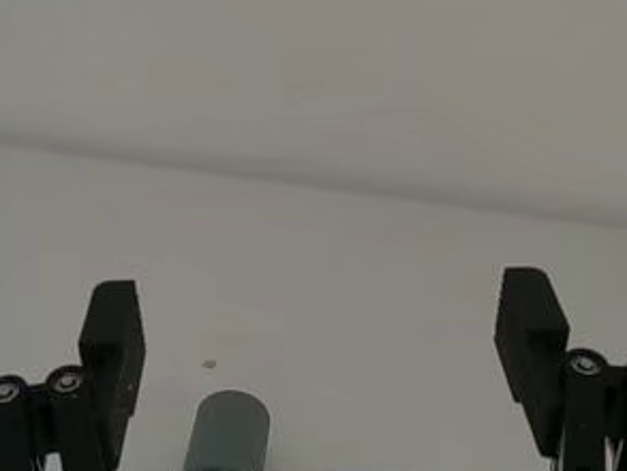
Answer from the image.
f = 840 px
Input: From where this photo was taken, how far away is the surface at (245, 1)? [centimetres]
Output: 41.6 cm, roughly.
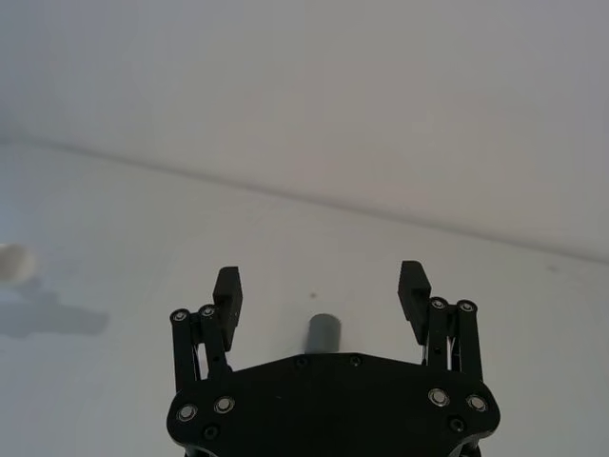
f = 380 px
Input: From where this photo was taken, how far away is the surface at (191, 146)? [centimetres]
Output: 48.6 cm, roughly.
